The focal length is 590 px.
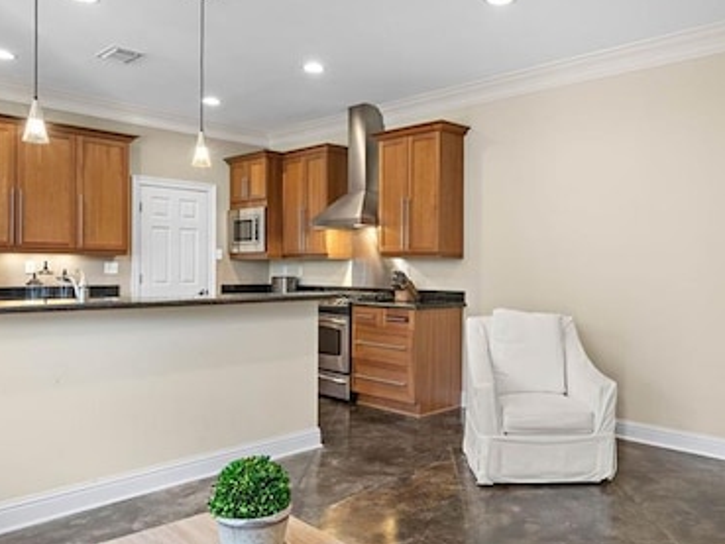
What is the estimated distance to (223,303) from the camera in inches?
141

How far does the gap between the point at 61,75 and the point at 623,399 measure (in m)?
5.14

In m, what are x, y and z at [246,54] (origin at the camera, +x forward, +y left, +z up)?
(4.59, 0.80, 1.58)

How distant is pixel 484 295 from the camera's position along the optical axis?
5.00 metres

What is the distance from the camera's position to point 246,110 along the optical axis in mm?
6319

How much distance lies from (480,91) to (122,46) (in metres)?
2.67

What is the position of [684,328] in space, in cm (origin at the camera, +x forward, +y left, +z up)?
(367, -218, -38)

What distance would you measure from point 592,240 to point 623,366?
3.15 ft

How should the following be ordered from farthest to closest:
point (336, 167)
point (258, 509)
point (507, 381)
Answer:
1. point (336, 167)
2. point (507, 381)
3. point (258, 509)

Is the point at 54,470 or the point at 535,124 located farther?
the point at 535,124

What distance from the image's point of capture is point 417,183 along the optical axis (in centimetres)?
517

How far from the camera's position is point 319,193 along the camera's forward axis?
6384 millimetres

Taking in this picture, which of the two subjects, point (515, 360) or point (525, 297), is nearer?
point (515, 360)

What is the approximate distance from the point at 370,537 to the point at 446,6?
9.60ft

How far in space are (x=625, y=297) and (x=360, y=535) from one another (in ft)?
8.25

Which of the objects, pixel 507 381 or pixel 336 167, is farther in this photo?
pixel 336 167

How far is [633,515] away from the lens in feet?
8.94

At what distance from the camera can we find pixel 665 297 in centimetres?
377

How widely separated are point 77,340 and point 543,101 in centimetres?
354

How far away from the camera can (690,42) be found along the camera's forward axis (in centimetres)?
360

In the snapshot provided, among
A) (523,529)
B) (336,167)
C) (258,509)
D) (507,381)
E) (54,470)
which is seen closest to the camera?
(258,509)

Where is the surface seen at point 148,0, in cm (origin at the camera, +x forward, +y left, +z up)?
(375, 119, 156)

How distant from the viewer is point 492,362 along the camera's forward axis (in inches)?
150
